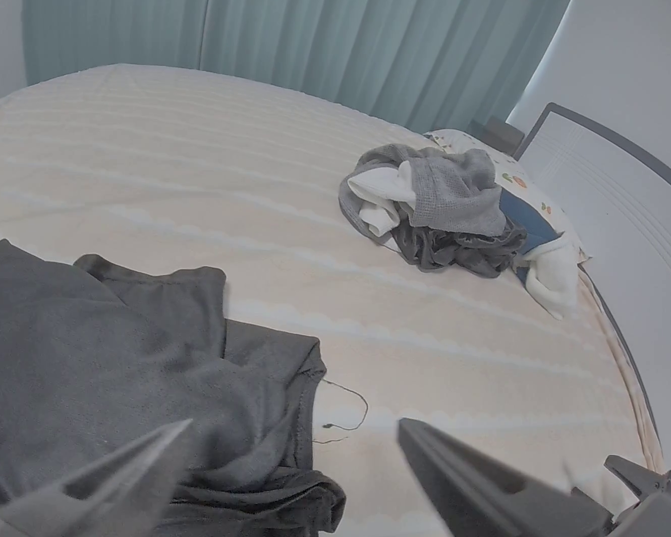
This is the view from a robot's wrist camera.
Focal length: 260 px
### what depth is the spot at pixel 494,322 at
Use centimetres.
31.6

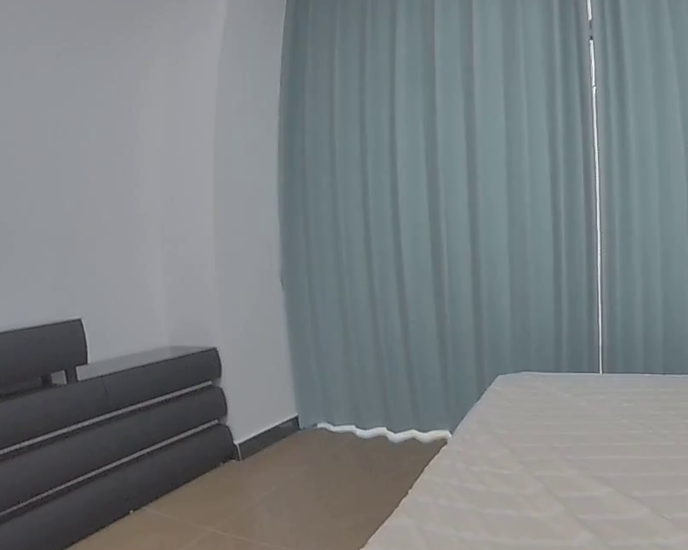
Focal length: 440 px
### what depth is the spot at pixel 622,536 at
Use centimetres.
44.5

